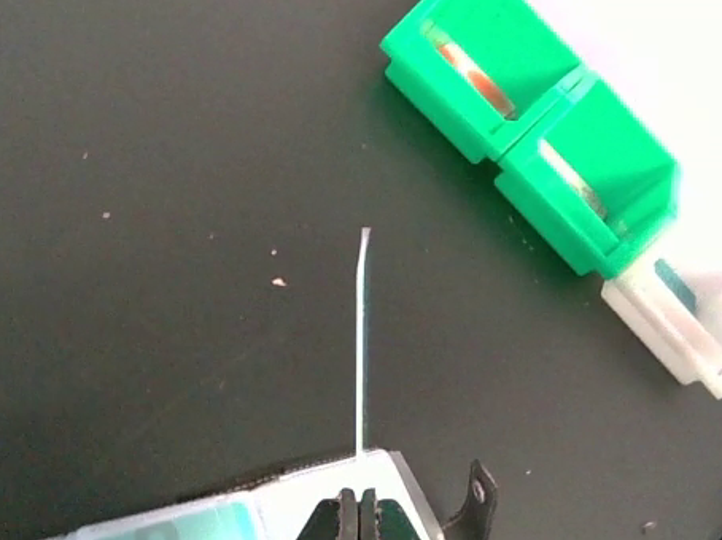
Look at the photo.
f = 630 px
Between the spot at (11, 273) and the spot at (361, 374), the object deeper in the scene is the spot at (361, 374).
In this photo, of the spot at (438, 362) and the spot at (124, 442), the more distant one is the spot at (438, 362).
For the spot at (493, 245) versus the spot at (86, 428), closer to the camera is the spot at (86, 428).
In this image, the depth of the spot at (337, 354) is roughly 28 centimeters.
